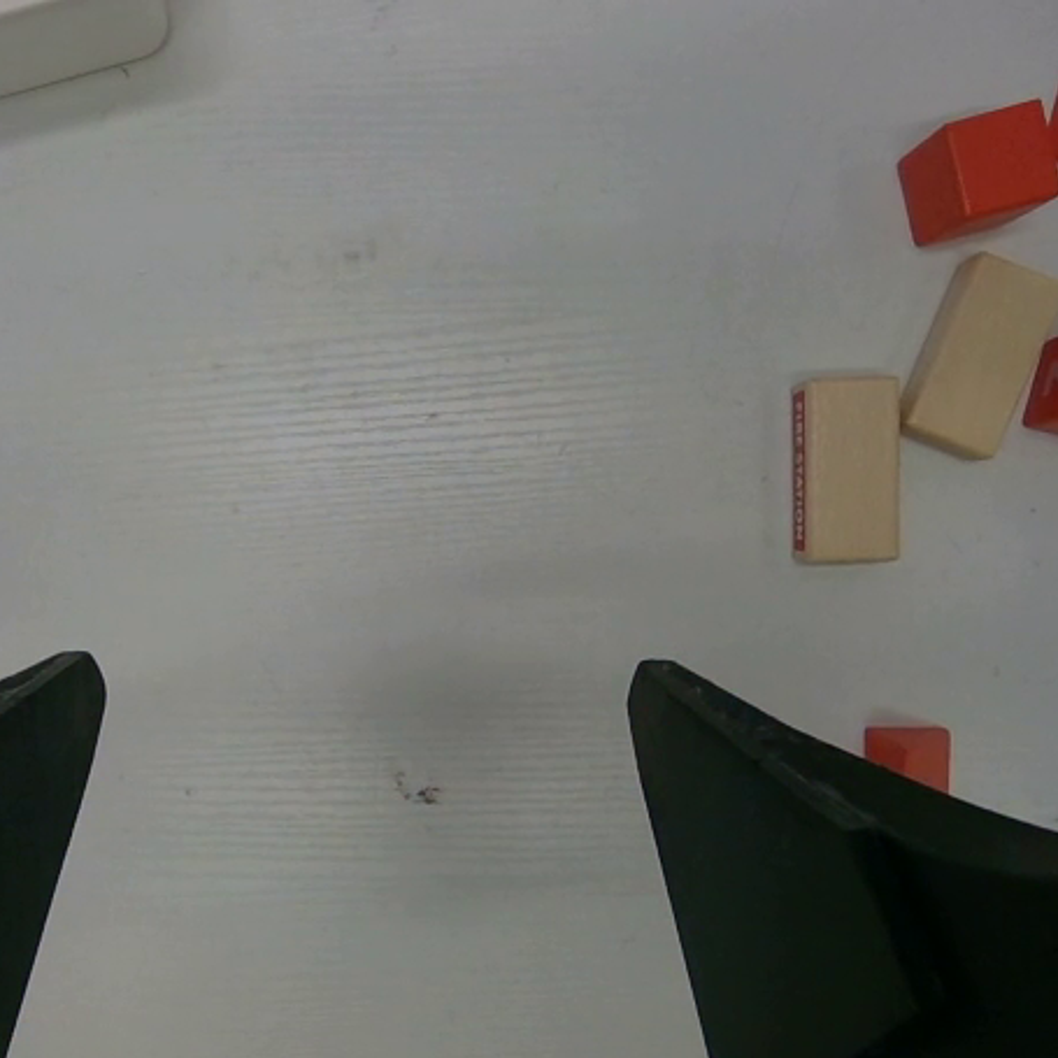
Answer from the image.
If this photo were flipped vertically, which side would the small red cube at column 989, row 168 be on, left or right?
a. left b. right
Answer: b.
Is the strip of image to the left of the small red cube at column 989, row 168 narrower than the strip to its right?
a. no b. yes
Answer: a.
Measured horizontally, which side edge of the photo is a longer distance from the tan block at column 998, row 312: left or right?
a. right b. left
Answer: b.
